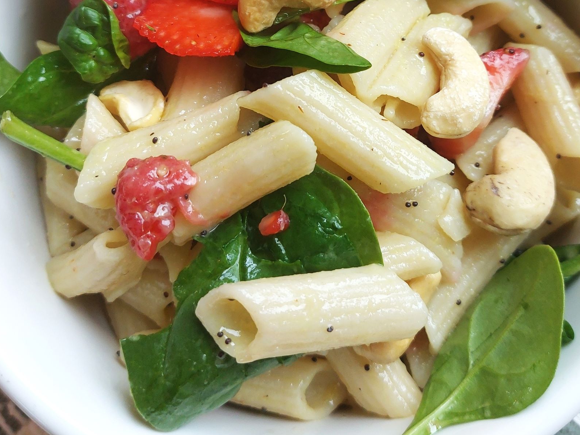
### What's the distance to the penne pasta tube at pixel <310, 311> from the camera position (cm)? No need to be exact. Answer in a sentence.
Along the camera's viewing axis, the penne pasta tube at pixel <310, 311> is 21 cm out.

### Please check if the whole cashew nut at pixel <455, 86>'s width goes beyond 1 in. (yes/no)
No

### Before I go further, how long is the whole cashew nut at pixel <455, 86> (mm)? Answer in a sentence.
The maximum extent of the whole cashew nut at pixel <455, 86> is roughly 23 mm.

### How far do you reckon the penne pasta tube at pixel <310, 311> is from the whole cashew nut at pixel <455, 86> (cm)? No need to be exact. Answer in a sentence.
The penne pasta tube at pixel <310, 311> and the whole cashew nut at pixel <455, 86> sit about 6 cm from each other.

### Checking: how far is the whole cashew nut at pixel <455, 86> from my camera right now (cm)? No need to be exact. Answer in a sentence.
The depth of the whole cashew nut at pixel <455, 86> is 23 cm.

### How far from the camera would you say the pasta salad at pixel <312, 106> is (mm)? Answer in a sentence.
The camera is separated from the pasta salad at pixel <312, 106> by 223 mm.

